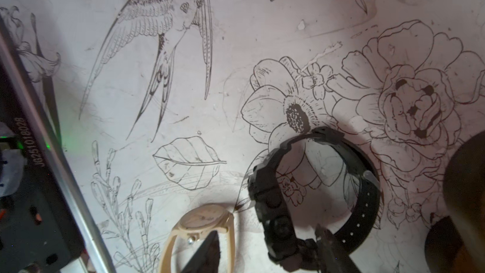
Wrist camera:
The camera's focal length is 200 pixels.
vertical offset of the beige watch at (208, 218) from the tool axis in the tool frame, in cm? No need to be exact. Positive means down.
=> 2
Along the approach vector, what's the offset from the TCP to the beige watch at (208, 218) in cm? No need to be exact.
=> 3
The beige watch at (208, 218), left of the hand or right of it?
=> left
